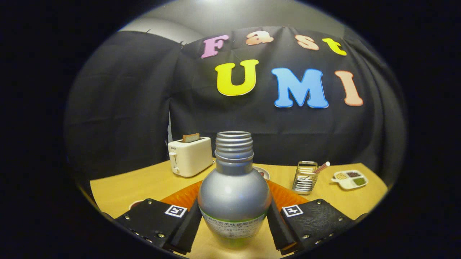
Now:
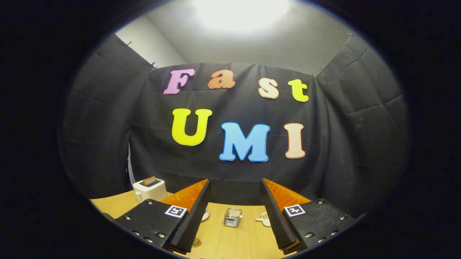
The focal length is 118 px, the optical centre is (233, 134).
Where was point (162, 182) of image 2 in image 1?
[207, 138]
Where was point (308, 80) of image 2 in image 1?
[338, 40]
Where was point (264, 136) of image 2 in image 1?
[319, 81]
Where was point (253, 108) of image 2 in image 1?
[298, 57]
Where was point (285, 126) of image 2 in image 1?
[336, 73]
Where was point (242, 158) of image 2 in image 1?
[300, 104]
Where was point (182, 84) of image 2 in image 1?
[219, 47]
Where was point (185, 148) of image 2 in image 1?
[233, 100]
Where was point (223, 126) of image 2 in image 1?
[273, 71]
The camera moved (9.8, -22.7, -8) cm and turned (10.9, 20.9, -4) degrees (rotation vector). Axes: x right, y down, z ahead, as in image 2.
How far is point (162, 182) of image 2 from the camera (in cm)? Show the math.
Match in image 1: (207, 138)
Lens distortion: too large to triangulate
Depth by eye ≈ 55.5 cm
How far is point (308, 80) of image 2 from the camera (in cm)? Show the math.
Match in image 1: (338, 40)
Lens distortion: too large to triangulate
Depth by eye ≈ 85.5 cm
